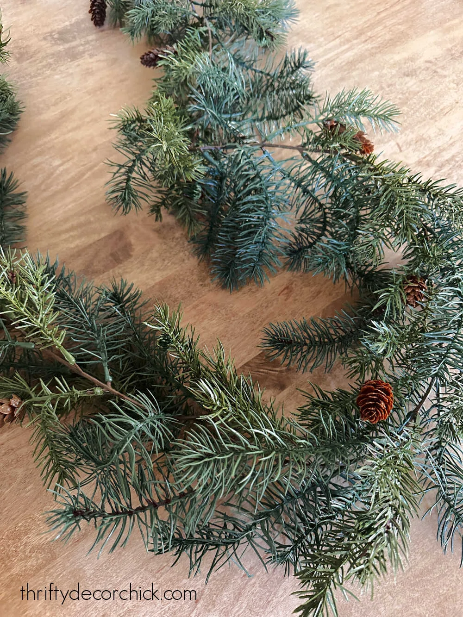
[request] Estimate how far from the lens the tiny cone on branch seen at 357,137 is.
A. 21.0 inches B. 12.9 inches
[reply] A. 21.0 inches
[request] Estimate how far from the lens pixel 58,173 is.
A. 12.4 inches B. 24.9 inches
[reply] B. 24.9 inches
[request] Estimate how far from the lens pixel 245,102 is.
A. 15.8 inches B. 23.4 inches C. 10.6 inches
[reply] B. 23.4 inches
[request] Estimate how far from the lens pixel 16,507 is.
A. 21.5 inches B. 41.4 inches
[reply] A. 21.5 inches
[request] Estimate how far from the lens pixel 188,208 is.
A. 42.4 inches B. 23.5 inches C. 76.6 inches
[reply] B. 23.5 inches
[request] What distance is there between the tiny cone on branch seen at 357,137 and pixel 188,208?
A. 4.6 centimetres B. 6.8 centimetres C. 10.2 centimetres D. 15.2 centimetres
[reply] D. 15.2 centimetres
